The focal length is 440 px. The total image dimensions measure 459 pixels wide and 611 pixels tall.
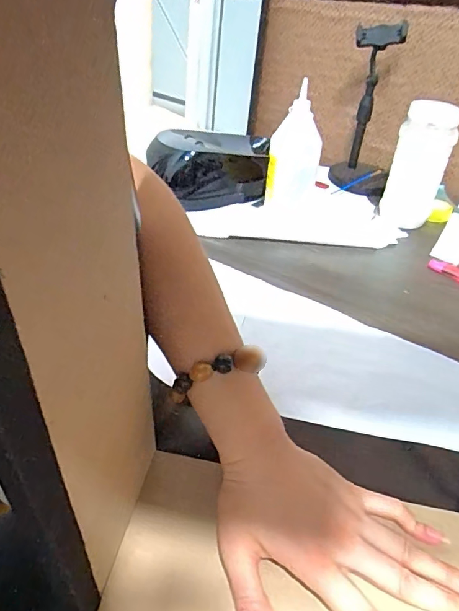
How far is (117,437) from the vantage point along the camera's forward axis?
0.857 feet

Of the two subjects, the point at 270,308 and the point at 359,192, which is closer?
the point at 270,308

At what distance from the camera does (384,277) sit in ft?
1.986

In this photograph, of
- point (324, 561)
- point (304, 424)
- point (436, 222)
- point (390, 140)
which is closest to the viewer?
point (324, 561)

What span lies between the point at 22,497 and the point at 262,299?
391mm

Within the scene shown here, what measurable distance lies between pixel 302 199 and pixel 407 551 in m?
0.536

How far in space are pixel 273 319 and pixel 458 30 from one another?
545mm

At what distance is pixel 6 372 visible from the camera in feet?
0.488

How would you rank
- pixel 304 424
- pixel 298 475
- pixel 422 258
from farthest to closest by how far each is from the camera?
1. pixel 422 258
2. pixel 304 424
3. pixel 298 475

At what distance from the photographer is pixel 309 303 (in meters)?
0.537

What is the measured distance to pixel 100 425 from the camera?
0.229m

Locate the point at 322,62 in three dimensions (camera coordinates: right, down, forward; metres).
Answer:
(0.181, -0.475, 0.867)

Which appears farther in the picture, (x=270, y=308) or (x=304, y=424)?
(x=270, y=308)

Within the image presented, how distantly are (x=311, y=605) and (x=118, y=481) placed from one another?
14.5cm

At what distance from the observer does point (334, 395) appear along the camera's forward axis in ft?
1.407

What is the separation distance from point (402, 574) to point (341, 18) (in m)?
0.829

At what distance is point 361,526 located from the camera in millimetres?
295

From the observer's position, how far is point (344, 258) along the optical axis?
643 millimetres

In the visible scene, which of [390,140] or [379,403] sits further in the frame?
[390,140]

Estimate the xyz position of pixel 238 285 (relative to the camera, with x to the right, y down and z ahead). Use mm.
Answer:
(11, -25, 559)

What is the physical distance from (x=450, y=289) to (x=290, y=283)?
0.213m

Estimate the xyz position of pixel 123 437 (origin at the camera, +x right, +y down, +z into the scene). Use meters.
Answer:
(-0.065, 0.081, 0.271)

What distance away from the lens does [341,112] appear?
89.4cm
